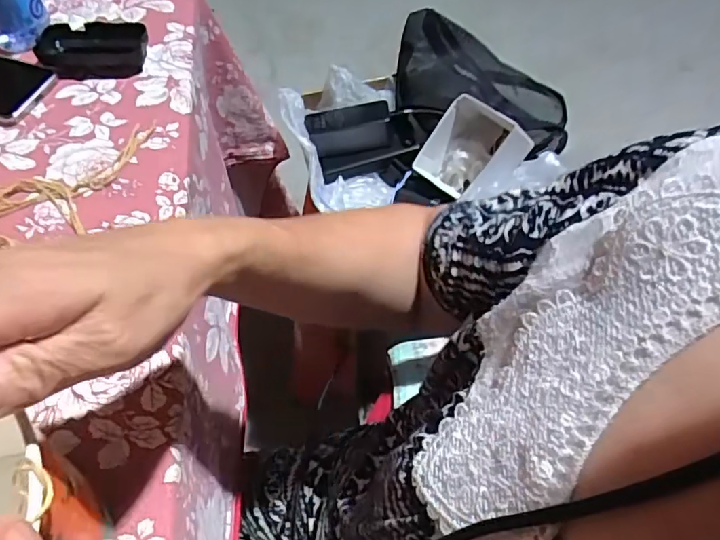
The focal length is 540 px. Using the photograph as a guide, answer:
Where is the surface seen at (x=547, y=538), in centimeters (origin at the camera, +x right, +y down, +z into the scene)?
(7.2, 10.4, 21.5)

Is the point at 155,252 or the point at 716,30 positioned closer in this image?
the point at 155,252

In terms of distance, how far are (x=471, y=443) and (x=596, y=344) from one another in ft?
0.25

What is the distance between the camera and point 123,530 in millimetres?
314

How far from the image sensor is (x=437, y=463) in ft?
0.91

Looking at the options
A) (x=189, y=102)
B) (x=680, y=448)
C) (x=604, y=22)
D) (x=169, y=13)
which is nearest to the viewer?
(x=680, y=448)

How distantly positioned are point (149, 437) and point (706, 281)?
0.32 m

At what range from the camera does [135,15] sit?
60.5cm

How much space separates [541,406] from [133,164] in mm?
396

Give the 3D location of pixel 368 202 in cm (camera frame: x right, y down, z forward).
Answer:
(1.2, -10.0, 80.5)

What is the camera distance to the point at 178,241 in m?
0.24

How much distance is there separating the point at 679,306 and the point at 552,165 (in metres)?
0.45

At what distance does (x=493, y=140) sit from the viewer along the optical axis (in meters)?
0.78

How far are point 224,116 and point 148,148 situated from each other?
303 millimetres

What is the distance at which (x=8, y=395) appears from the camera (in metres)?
0.18

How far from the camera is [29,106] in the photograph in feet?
1.69

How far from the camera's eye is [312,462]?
0.57 metres

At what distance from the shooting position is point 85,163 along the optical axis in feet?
1.55

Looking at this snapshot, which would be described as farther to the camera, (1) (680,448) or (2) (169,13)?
(2) (169,13)

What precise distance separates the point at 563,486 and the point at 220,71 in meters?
0.66

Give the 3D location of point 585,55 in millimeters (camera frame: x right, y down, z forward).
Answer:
(688, -658, 1723)

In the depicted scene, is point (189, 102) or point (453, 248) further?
point (189, 102)

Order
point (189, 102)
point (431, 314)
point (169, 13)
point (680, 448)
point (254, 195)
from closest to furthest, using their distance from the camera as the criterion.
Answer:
point (680, 448)
point (431, 314)
point (189, 102)
point (169, 13)
point (254, 195)
